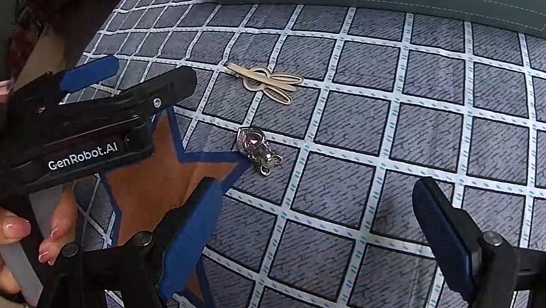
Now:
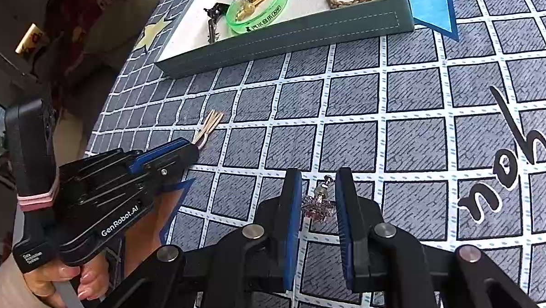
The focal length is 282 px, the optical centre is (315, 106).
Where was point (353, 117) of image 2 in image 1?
[504, 117]
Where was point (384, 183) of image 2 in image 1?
[534, 199]
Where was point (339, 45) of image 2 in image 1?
[475, 25]
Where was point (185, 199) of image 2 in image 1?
[240, 179]
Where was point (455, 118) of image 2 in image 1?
out of view
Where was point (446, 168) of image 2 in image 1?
out of view
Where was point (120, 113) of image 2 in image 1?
[127, 34]
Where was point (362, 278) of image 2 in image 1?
on the gripper
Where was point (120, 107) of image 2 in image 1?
[127, 28]
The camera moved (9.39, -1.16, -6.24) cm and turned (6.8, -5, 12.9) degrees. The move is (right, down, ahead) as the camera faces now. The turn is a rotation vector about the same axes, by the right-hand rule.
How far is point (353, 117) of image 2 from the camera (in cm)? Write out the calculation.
In image 1: (504, 117)
Lens distortion: too large to triangulate
Estimated depth ≈ 18.6 cm
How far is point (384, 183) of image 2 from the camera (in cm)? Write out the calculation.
In image 1: (534, 199)
Lens distortion: too large to triangulate
Estimated depth ≈ 15.5 cm
